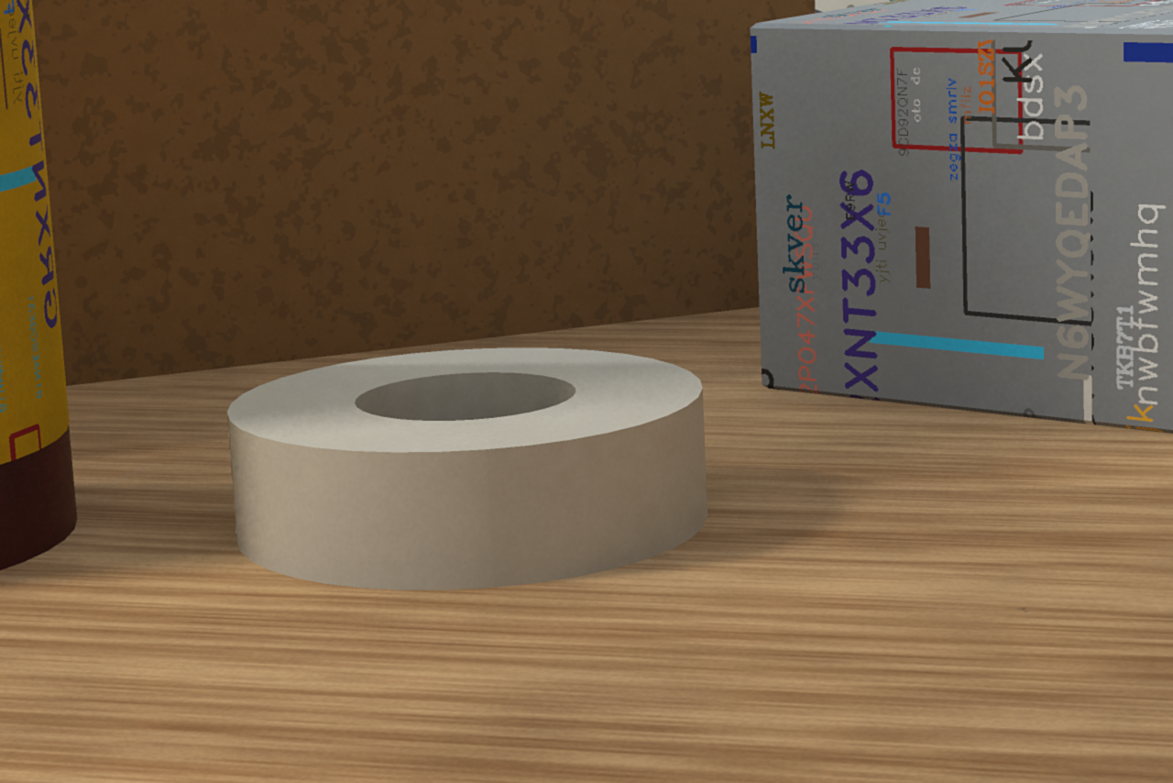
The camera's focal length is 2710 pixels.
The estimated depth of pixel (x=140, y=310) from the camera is 51 cm.
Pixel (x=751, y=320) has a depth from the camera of 54 cm.
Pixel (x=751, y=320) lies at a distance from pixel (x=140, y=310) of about 12 cm.
